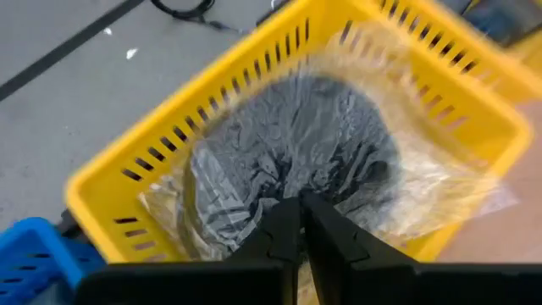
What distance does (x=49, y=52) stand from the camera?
116.9cm

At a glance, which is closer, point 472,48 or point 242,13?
point 472,48

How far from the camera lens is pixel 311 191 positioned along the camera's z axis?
0.116 meters

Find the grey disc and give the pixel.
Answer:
[295,152]

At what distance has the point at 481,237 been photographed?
0.147 m

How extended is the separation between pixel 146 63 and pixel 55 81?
1.260 feet

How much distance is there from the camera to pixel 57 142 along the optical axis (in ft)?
3.429

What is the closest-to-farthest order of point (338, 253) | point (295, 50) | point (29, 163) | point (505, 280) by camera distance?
1. point (505, 280)
2. point (338, 253)
3. point (295, 50)
4. point (29, 163)

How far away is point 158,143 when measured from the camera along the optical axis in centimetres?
12.3

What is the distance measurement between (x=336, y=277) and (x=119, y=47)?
54.23 inches

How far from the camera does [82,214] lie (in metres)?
0.102

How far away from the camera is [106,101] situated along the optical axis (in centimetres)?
108.7

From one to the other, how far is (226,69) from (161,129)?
40 mm

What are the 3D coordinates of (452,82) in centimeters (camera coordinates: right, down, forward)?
(8.2, -3.4, 12.4)

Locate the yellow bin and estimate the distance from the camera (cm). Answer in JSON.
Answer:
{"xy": [127, 183], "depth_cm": 12.1}

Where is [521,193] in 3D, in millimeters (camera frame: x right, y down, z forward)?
(139, 21, 152)

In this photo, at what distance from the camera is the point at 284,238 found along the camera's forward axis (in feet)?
0.229

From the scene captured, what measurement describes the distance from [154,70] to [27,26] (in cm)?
66.2

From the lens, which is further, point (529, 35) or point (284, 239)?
point (529, 35)
